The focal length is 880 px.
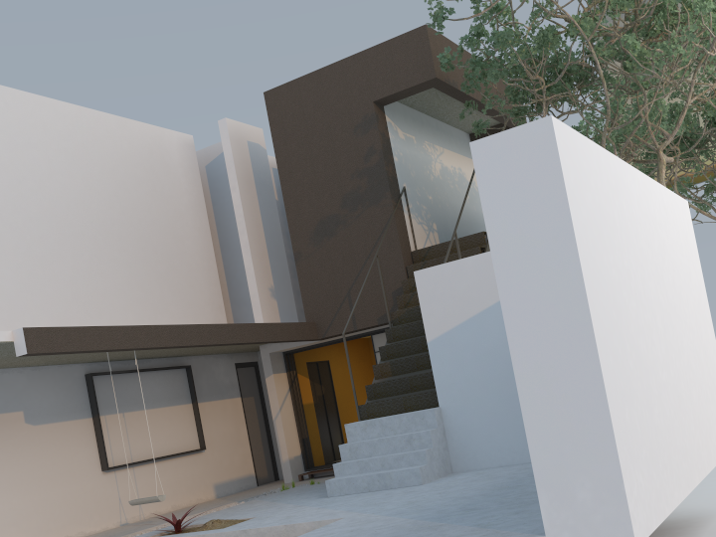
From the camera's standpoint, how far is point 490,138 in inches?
196

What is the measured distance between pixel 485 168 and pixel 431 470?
4727 millimetres

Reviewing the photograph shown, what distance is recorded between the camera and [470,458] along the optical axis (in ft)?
30.3

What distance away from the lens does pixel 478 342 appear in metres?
9.26

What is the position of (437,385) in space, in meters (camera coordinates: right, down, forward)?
(0.86, 1.27, 9.49)

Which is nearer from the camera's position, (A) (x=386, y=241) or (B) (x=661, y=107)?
(B) (x=661, y=107)

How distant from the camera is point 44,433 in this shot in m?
10.7

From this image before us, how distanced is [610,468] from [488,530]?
103 centimetres

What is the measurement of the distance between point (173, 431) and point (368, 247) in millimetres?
3848

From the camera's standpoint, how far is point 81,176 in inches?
487

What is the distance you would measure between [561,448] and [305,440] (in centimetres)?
947

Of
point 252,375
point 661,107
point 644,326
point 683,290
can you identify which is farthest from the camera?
point 252,375

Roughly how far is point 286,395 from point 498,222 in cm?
929

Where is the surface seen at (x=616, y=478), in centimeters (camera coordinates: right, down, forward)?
(137, 111, 453)

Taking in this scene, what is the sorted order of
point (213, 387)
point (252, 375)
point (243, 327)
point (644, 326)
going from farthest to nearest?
point (252, 375) → point (213, 387) → point (243, 327) → point (644, 326)

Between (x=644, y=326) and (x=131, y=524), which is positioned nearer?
(x=644, y=326)

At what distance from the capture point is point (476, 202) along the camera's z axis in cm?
1511

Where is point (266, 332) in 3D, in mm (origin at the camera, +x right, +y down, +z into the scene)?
(-1228, 858, 11749)

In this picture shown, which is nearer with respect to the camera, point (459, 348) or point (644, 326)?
point (644, 326)

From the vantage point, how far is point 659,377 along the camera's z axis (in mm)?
5794

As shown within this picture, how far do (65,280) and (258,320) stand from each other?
3175 millimetres

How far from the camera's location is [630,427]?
16.0 ft

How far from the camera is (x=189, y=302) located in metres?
13.6
